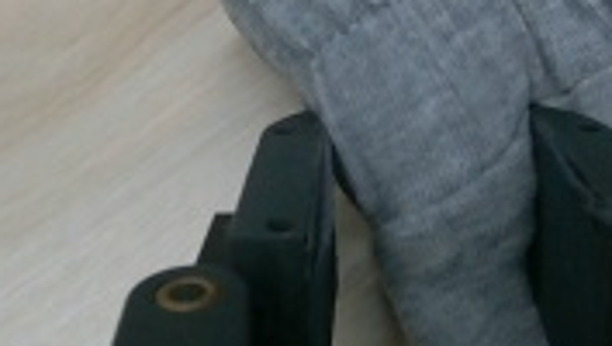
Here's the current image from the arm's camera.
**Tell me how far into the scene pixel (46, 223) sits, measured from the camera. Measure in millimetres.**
127 mm

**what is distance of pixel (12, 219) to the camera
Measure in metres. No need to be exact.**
0.13 m

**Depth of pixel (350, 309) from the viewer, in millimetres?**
115 mm

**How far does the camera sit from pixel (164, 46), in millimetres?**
131 mm

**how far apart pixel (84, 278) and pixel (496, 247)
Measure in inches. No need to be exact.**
3 in

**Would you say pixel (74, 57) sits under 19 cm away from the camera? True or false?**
true

